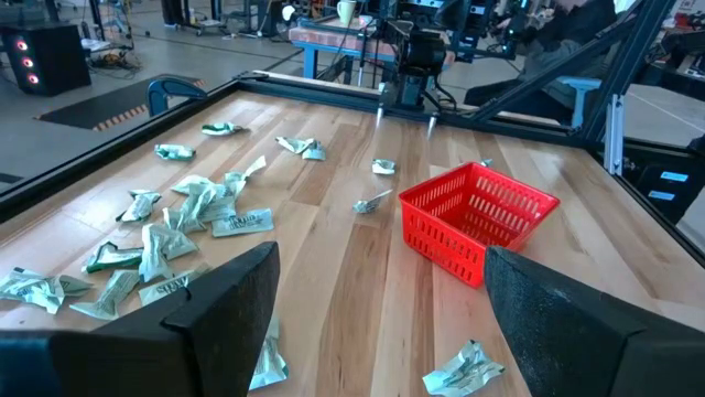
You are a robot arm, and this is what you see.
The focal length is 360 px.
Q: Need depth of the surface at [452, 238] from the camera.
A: 32.4 centimeters
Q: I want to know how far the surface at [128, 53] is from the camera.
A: 354.1 centimeters
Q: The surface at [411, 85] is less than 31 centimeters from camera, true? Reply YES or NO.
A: NO
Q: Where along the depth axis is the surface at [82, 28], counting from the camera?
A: 363.0 centimeters
